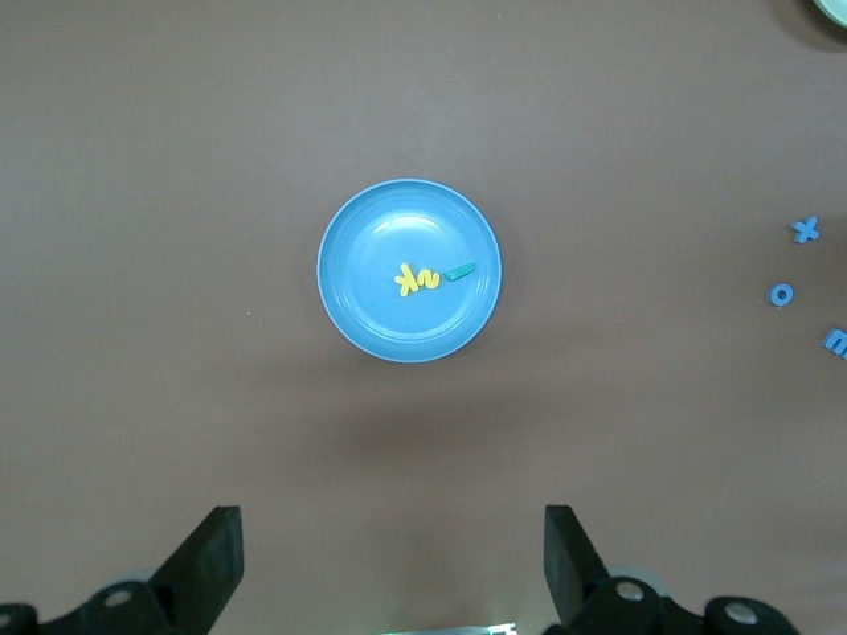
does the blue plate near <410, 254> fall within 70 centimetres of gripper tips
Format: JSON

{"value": true}

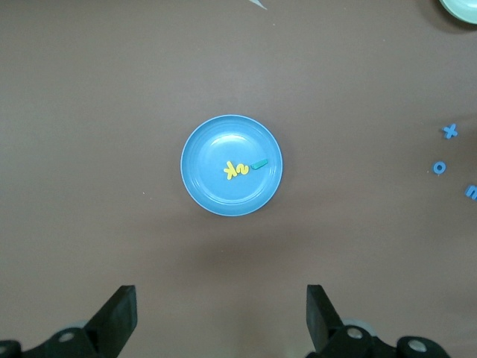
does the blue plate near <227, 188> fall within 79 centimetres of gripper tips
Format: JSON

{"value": true}

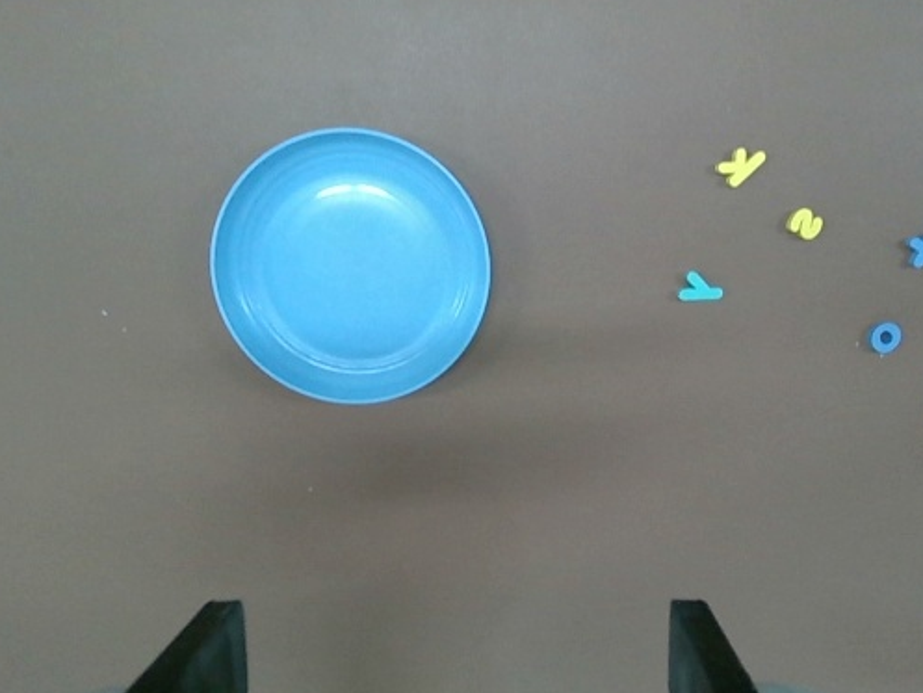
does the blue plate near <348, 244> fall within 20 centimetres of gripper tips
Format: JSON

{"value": false}

